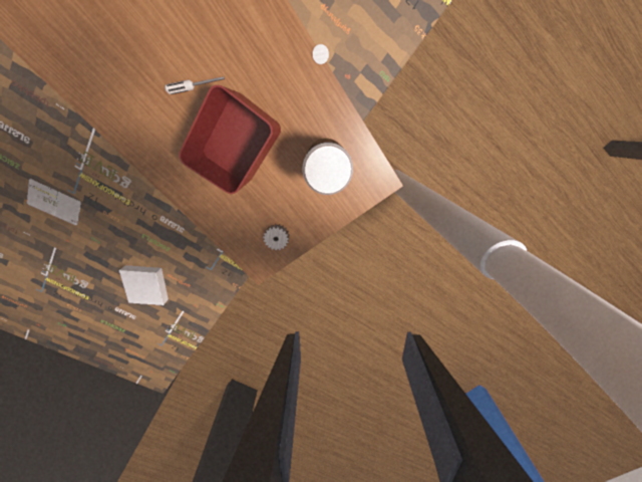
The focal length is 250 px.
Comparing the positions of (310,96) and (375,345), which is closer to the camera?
(310,96)

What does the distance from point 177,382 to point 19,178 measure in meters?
1.93

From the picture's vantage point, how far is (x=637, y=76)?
105.8 cm

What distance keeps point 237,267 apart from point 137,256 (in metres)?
0.20

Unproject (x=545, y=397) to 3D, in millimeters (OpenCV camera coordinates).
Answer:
(1770, 1231, 1967)

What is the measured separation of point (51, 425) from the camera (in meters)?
0.53

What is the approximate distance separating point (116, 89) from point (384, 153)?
102.8 cm

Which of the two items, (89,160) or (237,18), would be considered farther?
(89,160)

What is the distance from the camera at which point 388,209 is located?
1.30m

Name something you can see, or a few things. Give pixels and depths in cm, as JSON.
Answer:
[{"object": "card", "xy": [53, 202], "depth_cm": 46.3}, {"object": "can", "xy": [327, 167], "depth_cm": 31.9}, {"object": "gear", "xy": [277, 240], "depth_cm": 48.1}, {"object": "bin", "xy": [229, 140], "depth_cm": 41.6}, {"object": "box", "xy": [143, 284], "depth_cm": 51.7}, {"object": "coin", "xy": [320, 54], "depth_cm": 36.7}]

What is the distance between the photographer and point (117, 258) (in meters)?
0.52

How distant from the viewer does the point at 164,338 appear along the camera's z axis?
611 millimetres

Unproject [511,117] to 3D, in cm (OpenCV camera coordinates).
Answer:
(85.7, -55.4, 112.3)

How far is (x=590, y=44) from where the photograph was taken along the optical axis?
1010 millimetres

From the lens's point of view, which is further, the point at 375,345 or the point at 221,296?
the point at 375,345

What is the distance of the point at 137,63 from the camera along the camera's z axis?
37.3cm

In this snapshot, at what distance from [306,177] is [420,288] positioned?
140.2cm

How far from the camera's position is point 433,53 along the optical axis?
1.02 m
